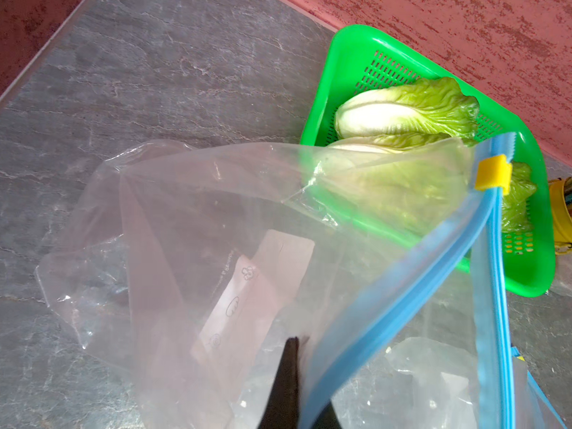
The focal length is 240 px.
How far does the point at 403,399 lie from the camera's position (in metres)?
0.304

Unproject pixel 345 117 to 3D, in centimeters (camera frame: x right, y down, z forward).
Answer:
(8.2, -12.3, 32.2)

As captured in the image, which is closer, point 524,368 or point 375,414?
point 375,414

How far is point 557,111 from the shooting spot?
472mm

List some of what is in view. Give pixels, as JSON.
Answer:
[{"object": "clear blue-zipped plastic bag", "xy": [218, 242]}]

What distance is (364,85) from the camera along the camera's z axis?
1.228 ft

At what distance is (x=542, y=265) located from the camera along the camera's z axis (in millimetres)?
303

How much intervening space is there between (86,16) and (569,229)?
2.307 feet

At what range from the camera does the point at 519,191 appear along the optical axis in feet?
1.014

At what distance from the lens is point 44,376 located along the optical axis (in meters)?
0.229

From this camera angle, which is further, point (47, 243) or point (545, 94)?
point (545, 94)

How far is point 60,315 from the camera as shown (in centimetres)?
24.2

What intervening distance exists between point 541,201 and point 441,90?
0.215 m

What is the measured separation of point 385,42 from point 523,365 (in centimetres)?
51.1

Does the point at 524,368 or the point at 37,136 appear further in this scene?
the point at 524,368

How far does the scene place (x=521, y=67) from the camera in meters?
0.423

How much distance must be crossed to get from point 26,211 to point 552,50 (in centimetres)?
77.6

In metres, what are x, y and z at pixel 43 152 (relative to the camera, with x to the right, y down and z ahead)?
(-0.259, -0.062, 0.273)
